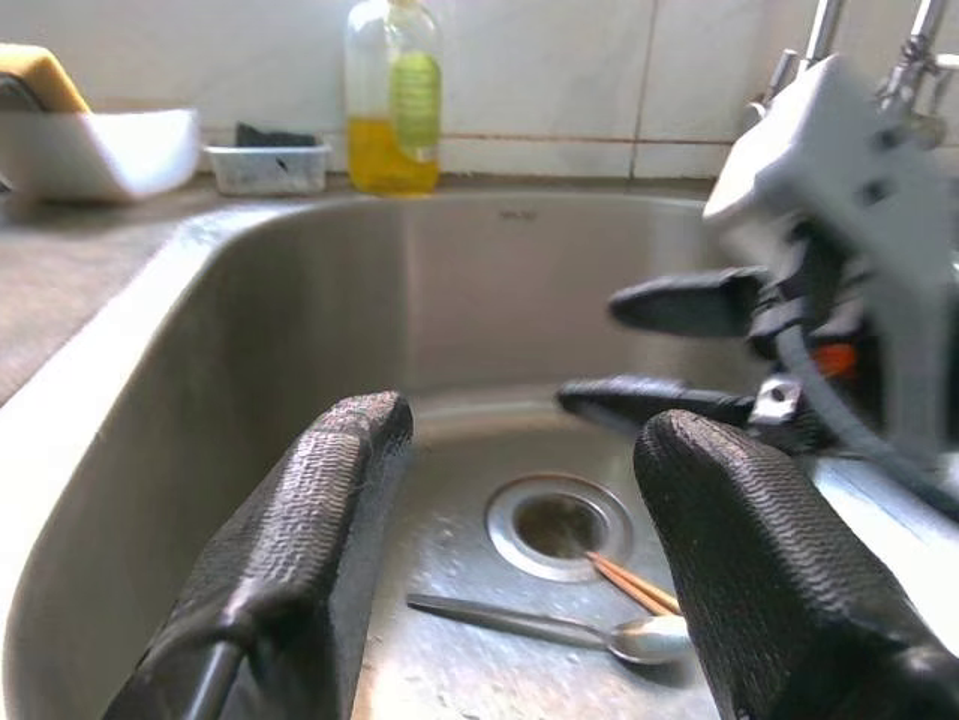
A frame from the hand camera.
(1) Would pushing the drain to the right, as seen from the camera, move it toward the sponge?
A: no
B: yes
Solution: A: no
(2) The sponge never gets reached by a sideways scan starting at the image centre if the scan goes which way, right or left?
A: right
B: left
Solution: A: right
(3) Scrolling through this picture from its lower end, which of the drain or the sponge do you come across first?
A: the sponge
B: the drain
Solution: B: the drain
